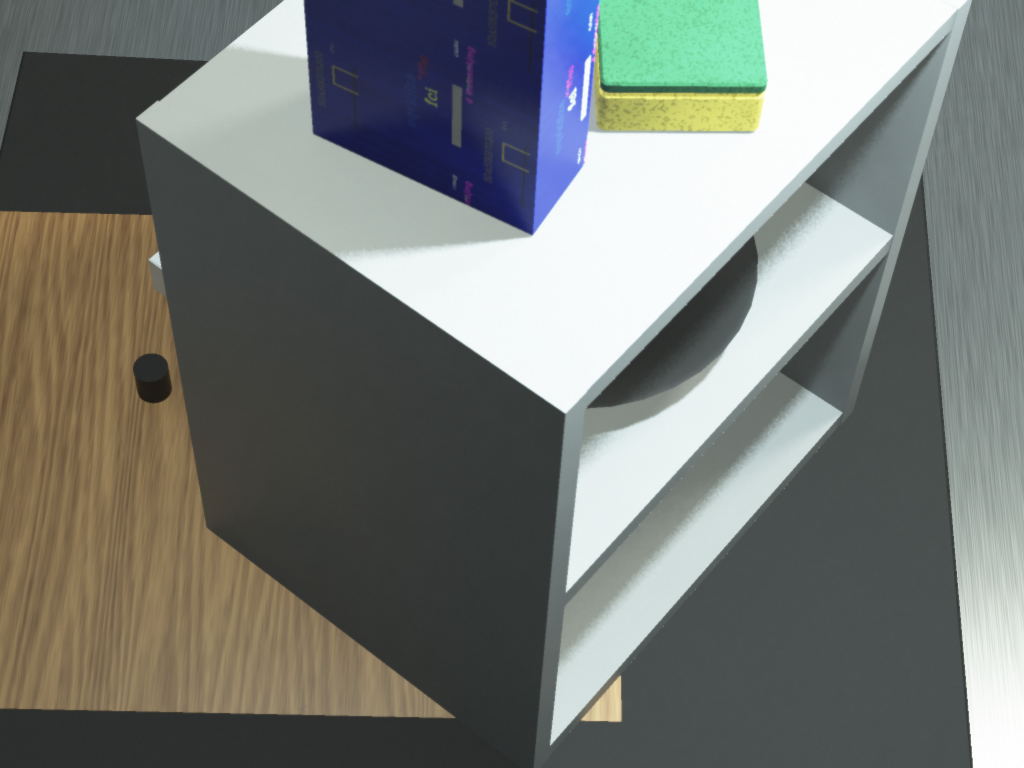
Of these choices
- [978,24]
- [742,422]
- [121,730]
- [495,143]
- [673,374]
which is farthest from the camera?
[978,24]

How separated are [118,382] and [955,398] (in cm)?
95.3

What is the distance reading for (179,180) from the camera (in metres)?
0.849

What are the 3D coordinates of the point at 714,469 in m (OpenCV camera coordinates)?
(0.105, 0.044, 1.112)

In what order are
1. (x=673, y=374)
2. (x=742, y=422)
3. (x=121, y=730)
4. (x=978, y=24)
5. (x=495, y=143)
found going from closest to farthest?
1. (x=495, y=143)
2. (x=673, y=374)
3. (x=121, y=730)
4. (x=742, y=422)
5. (x=978, y=24)

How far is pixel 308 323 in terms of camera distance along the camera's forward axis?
857mm

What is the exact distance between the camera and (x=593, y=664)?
104.6 centimetres

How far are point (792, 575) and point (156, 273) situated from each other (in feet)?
1.242

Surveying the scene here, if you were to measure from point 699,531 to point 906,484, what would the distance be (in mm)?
119

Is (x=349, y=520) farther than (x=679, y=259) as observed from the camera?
Yes

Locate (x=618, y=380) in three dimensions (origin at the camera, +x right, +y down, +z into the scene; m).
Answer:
(0.047, -0.002, 0.942)

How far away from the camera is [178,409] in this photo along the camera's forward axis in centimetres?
113.8

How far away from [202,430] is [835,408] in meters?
0.341

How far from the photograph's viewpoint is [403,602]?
0.987 metres

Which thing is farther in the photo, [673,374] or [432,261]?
[673,374]

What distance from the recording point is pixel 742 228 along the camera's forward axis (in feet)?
2.679

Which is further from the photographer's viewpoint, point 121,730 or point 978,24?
point 978,24

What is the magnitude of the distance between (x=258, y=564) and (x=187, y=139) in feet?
1.023

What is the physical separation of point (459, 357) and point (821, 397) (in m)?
0.393

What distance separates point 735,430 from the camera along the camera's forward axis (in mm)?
1126

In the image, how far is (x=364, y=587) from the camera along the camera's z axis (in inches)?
39.66

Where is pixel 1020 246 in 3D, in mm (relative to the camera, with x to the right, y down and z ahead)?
(471, -127, 1985)

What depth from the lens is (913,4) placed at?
2.907 ft
